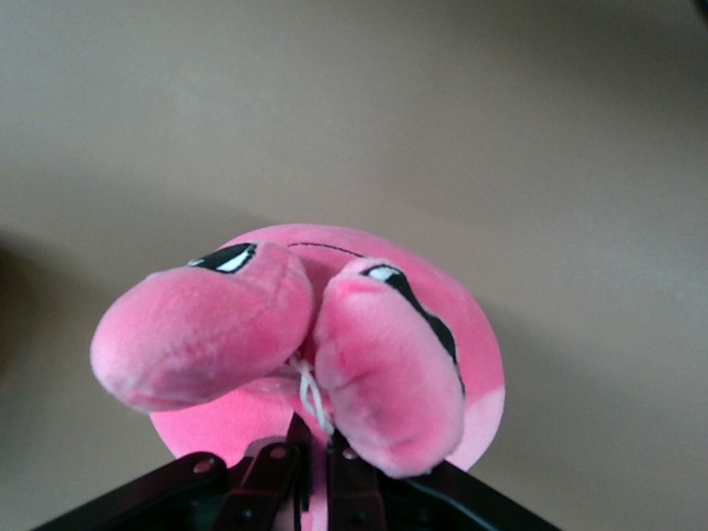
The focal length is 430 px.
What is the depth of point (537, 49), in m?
0.35
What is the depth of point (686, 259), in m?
0.36
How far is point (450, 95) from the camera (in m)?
0.36
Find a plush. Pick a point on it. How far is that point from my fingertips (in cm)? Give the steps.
Where the fingertips would meet: at (328, 423), depth ≈ 16.4 cm
Plush: at (328, 325), depth ≈ 11.1 cm
Forward = object depth − fingertip depth = 11.1 − 16.4 = -5.3 cm
Right of the fingertips ≈ 0.3 cm
Down from the fingertips ≈ -4.5 cm
Distance = √(forward² + right² + down²) = √((-5.3)² + 0.3² + (-4.5)²) = 7.0 cm
